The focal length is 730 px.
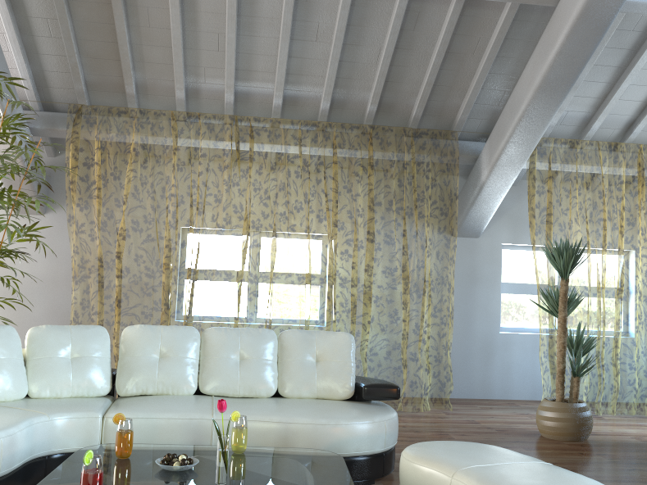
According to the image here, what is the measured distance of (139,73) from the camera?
6.17 m

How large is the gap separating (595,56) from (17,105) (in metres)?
4.53

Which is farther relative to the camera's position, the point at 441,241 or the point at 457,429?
the point at 441,241

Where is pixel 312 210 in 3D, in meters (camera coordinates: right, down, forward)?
(-0.20, -0.54, 12.41)

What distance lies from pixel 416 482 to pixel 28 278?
503 cm

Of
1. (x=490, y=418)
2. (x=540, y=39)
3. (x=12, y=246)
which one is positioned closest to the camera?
(x=540, y=39)

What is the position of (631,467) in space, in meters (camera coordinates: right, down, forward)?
(2.00, 1.46, 4.75)

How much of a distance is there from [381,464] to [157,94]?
388 cm

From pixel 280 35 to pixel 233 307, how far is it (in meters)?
7.10

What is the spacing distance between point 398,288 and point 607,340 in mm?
3856

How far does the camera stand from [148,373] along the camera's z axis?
4336 millimetres

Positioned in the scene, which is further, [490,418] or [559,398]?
[490,418]

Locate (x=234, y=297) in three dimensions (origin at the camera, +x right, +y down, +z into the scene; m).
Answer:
(-1.49, 0.92, 12.19)

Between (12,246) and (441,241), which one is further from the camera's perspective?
(441,241)

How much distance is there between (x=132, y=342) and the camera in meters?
4.42

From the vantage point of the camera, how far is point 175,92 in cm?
639

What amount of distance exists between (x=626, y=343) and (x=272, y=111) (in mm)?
8934

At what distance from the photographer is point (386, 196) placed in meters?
12.5

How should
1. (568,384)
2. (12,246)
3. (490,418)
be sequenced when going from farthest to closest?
(568,384)
(12,246)
(490,418)

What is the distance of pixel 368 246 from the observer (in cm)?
1653

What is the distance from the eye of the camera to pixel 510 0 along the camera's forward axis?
5185 mm

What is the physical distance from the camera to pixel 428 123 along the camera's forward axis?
6814 millimetres

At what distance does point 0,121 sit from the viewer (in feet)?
19.1
